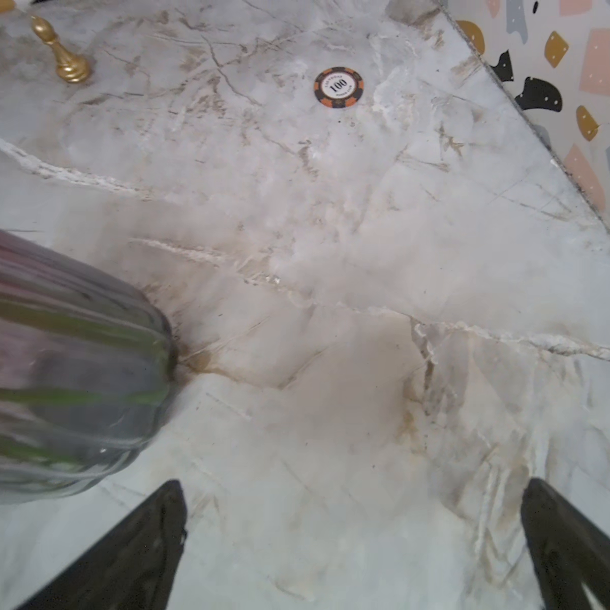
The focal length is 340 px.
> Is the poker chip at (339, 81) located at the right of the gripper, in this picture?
No
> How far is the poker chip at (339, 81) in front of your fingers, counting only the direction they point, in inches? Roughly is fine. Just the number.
10
